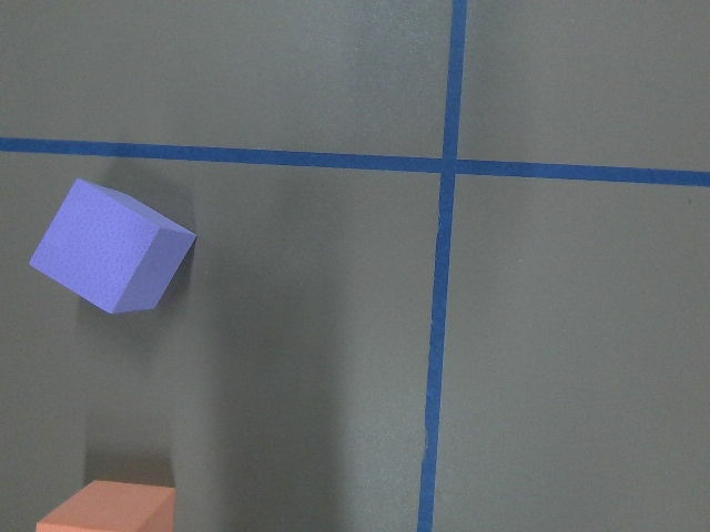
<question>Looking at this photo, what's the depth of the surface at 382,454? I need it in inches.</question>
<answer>Roughly 14.1 in.</answer>
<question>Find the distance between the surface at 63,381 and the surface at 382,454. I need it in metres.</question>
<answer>Roughly 0.235 m.</answer>
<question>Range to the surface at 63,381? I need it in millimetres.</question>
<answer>Roughly 370 mm.</answer>
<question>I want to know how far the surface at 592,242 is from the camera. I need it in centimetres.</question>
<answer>Roughly 35.2 cm.</answer>
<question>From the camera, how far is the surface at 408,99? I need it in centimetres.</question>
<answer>Roughly 35.9 cm.</answer>
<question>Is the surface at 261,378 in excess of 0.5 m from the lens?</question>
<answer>No.</answer>
